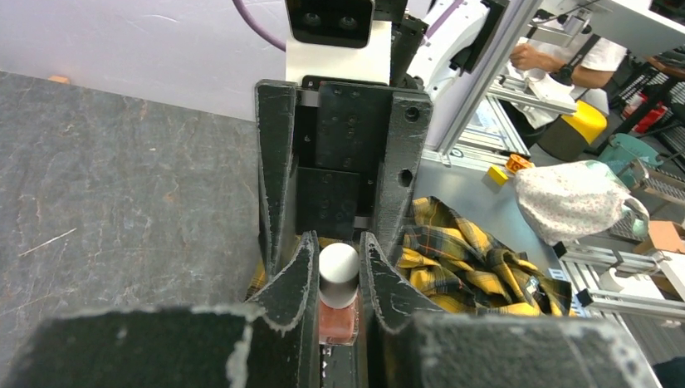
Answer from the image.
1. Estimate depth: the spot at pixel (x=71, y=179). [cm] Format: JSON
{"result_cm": 58.0}
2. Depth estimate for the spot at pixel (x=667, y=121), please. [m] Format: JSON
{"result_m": 3.360}
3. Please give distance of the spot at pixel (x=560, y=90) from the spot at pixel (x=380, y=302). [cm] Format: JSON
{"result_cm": 151.0}
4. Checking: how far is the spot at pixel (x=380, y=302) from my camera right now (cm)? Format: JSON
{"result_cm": 7.8}
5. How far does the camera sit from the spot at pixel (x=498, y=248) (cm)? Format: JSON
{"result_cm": 58.9}
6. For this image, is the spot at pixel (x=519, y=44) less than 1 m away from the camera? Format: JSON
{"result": false}
